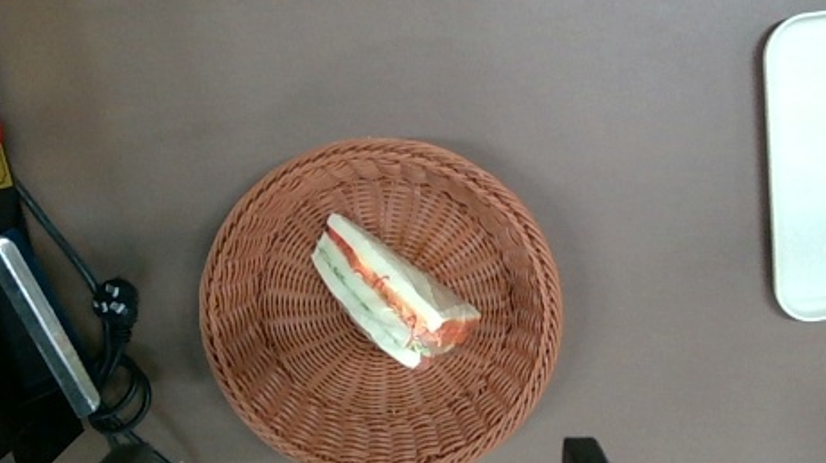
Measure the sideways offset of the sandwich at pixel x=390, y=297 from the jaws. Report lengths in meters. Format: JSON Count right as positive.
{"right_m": -0.028}
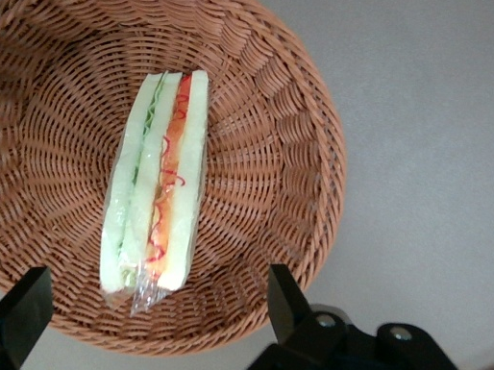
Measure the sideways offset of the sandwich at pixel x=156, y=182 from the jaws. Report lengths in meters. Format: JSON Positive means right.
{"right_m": -0.017}
